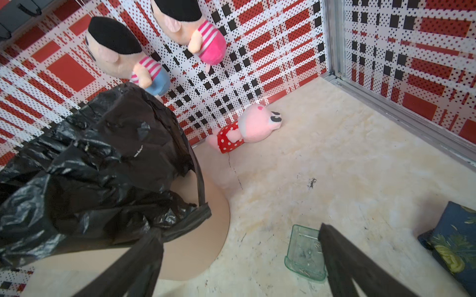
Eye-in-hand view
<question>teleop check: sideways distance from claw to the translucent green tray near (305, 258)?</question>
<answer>0.104 m right</answer>
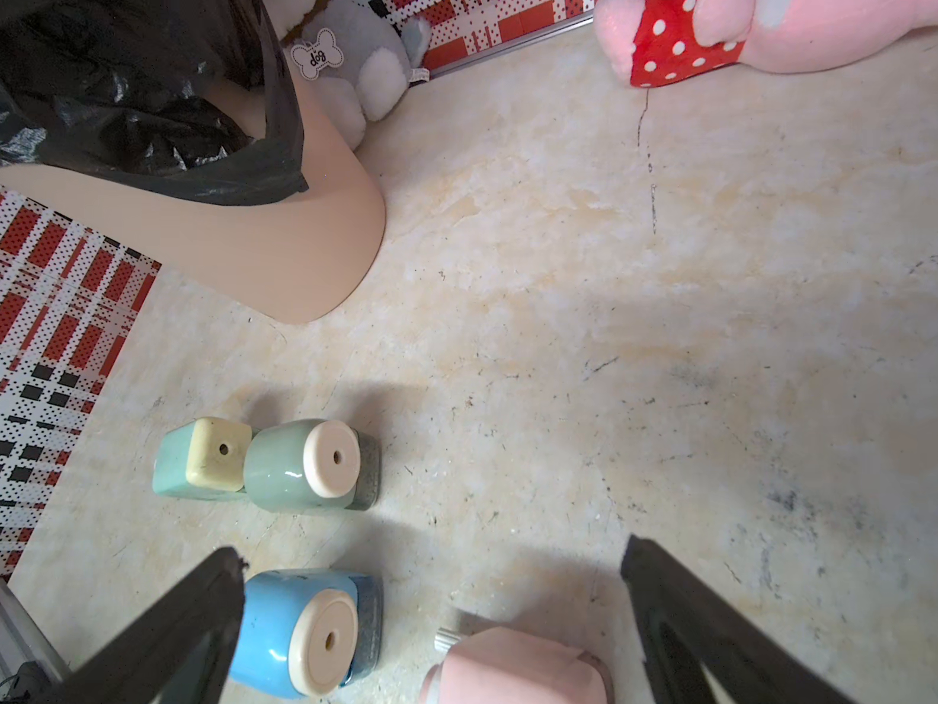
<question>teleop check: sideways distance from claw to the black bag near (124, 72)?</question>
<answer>0.169 m left</answer>
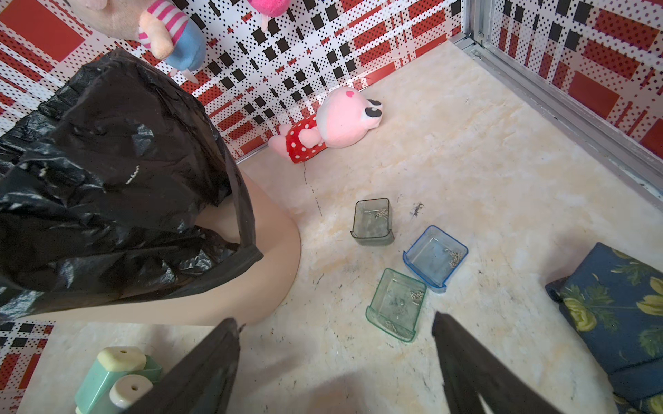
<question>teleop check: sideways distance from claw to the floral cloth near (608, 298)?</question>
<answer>0.221 m right</answer>
